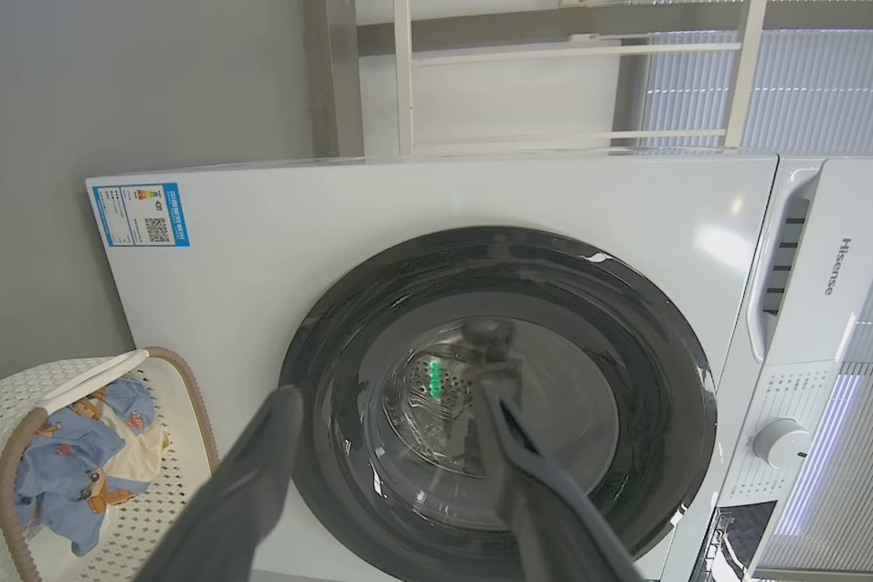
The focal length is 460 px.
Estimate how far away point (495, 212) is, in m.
0.415
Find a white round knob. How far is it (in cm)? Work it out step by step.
Location: (781, 442)
Edge pixels: (761, 428), (805, 458)
Span in pixels = sqrt((805 - 761)^2 + (458 - 428)^2) = 53 px
Physical span: about 5.5 cm
Distance = focal length * physical span / span in pixels = 460 * 5.5 / 53 = 47.7 cm
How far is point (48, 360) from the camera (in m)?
0.459
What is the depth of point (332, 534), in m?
0.564
